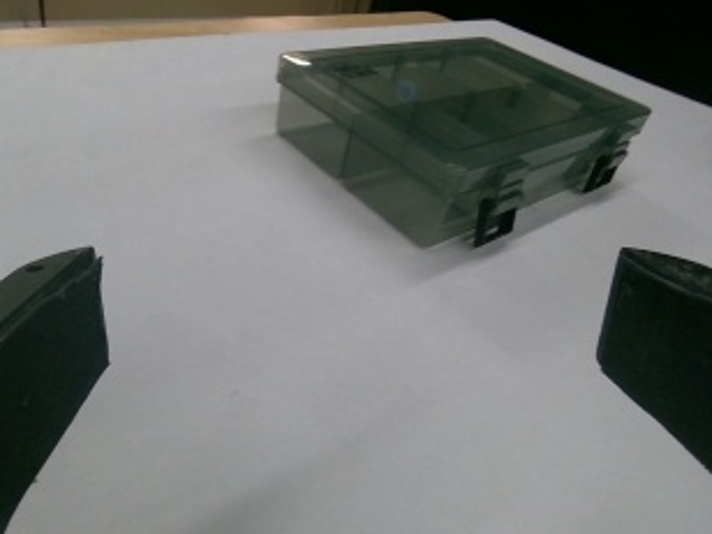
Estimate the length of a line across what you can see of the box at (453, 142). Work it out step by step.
True span: about 20.1 cm
Opposite edges: (300, 149), (635, 134)
Apparent span = sqrt((635 - 300)^2 + (149 - 134)^2) = 335 px
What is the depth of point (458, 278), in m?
0.229
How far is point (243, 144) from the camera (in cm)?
29.2
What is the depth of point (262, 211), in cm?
24.5
